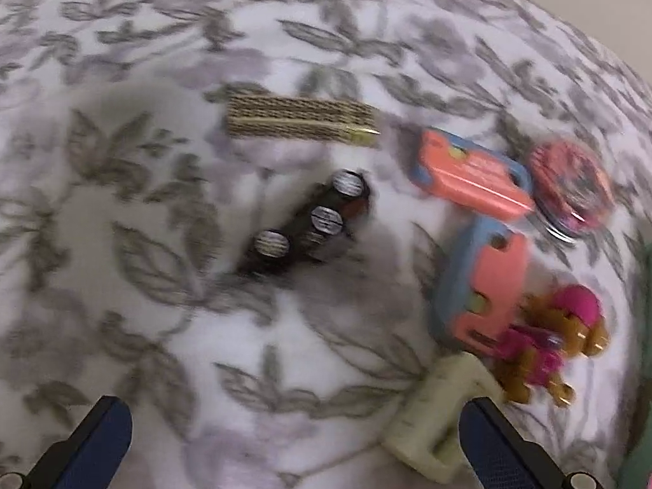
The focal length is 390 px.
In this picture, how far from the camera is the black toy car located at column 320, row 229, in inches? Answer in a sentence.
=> Looking through the camera, the black toy car located at column 320, row 229 is about 6.4 inches away.
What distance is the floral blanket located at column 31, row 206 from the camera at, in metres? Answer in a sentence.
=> The floral blanket located at column 31, row 206 has a depth from the camera of 0.187 metres.
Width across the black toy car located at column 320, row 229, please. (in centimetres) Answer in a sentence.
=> The real width of the black toy car located at column 320, row 229 is roughly 2.5 centimetres.
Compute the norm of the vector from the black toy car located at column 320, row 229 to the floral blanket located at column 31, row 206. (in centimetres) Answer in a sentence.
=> The actual distance between the black toy car located at column 320, row 229 and the floral blanket located at column 31, row 206 is close to 16.7 centimetres.
